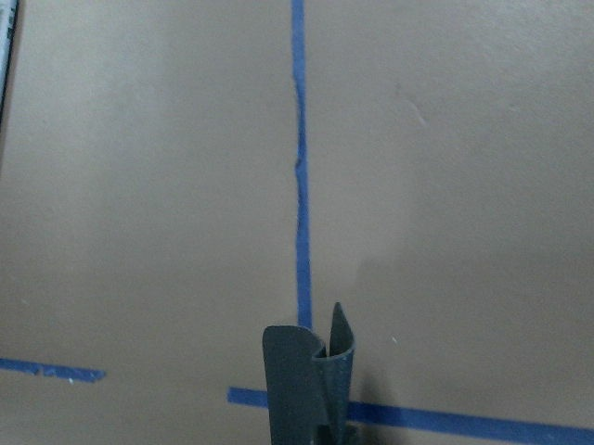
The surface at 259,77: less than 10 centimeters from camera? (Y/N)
N.
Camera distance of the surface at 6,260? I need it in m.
0.430 meters.
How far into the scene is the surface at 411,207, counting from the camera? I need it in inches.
9.4 inches.
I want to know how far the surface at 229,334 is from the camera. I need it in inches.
11.3 inches.
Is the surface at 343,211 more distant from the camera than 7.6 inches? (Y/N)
Y.
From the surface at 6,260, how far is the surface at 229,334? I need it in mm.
288 millimeters.
